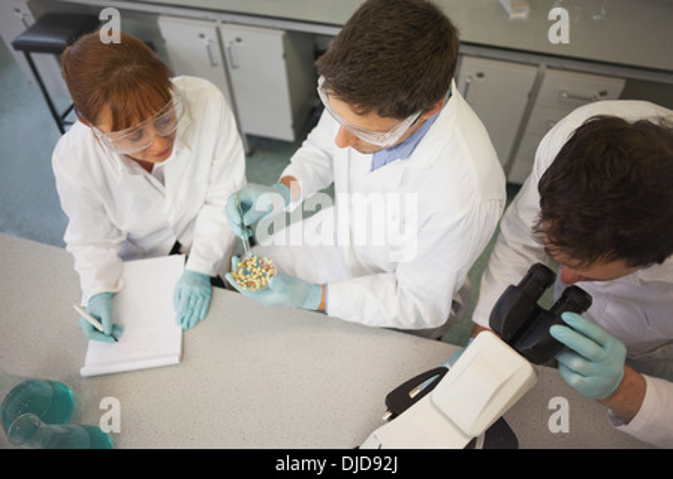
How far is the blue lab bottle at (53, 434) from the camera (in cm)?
87.4
